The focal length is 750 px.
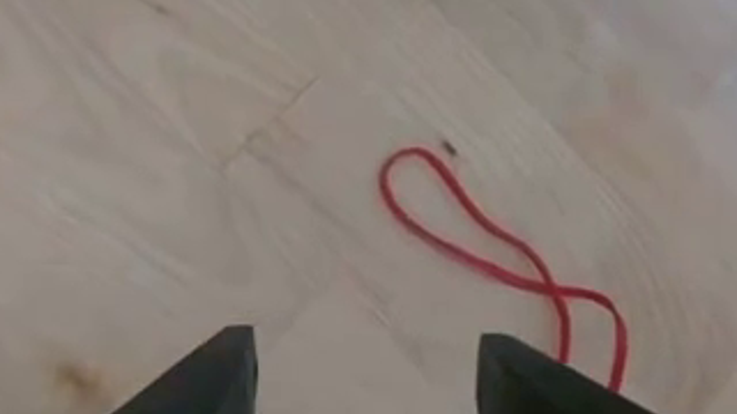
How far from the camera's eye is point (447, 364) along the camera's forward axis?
0.225 meters

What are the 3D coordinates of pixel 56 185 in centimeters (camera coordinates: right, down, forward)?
(-8.4, -0.6, 19.4)

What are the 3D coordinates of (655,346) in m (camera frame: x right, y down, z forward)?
(0.094, 0.046, 0.253)

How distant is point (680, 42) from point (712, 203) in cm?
6.1

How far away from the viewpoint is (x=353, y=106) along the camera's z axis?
23.2cm

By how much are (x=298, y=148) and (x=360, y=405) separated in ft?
0.253

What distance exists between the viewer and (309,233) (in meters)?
0.218

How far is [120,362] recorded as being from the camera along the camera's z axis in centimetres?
19.0

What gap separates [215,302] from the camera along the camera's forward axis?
20.3 cm

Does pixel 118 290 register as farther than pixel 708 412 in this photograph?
No

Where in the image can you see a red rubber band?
(507, 272)

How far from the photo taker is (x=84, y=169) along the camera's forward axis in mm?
197

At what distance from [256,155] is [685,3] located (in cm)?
18.0

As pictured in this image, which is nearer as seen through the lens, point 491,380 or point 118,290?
point 491,380

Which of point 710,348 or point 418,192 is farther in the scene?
point 710,348

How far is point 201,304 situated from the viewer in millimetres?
201

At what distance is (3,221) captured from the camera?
0.612 ft

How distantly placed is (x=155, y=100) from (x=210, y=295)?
0.058 m
